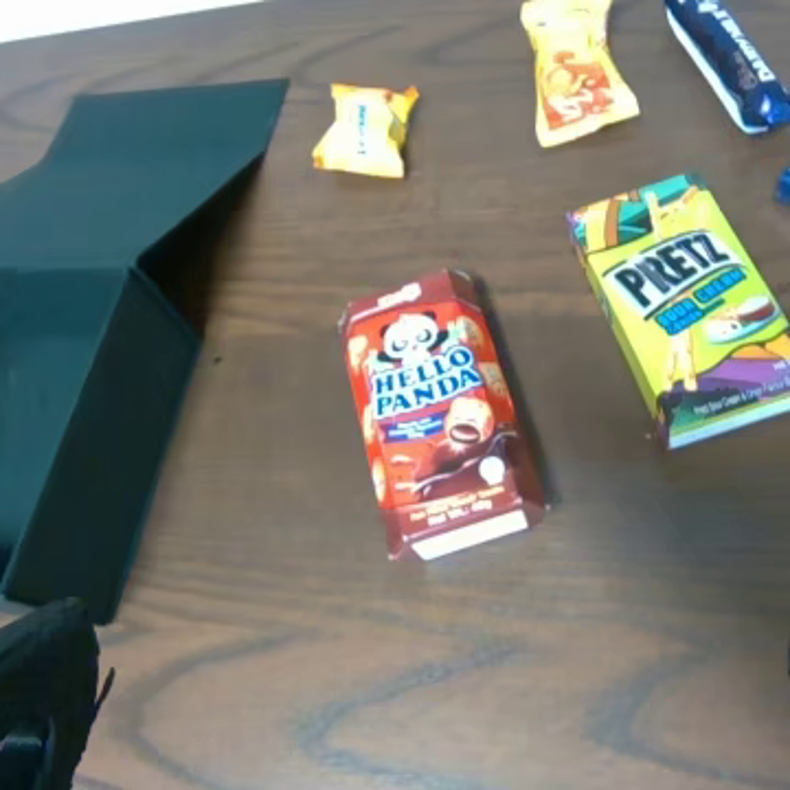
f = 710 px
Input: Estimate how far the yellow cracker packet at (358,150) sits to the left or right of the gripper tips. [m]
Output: The lateral shift required before the jaws line up with the yellow cracker packet at (358,150) is 0.053 meters to the left.
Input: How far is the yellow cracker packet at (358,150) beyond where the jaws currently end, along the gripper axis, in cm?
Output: The gripper's remaining advance to be level with the yellow cracker packet at (358,150) is 43.1 centimeters.
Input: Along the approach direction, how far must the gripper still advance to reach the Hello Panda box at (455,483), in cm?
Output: For the fingertips to be even with the Hello Panda box at (455,483), the arm must advance 21.2 centimeters.
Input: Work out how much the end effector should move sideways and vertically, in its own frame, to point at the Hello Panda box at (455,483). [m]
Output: Aligning the claw with the Hello Panda box at (455,483) in the tool frame takes 0.009 meters to the right and 0.105 meters down.
